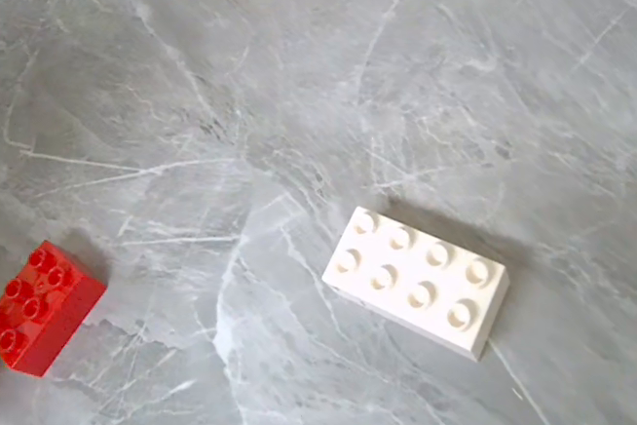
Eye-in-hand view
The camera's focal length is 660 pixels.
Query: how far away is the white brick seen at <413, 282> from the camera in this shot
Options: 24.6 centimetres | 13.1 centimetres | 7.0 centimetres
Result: 24.6 centimetres
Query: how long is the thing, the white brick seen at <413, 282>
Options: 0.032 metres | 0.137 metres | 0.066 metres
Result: 0.066 metres
